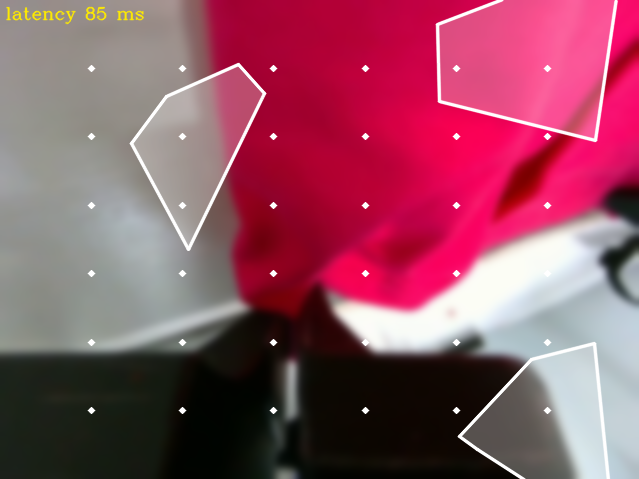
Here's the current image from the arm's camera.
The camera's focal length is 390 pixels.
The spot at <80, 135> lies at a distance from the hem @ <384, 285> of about 10.5 cm.
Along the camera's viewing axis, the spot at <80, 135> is 6.4 cm out.
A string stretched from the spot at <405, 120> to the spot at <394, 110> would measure 0.4 cm.
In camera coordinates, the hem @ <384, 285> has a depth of 14.0 cm.
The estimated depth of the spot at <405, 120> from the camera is 7.9 cm.
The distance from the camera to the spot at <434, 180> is 9.2 cm.
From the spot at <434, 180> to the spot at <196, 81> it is 5.7 cm.
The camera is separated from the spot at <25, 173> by 6.6 cm.
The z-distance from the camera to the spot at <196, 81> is 6.3 cm.
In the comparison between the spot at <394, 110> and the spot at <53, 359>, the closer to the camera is the spot at <53, 359>.
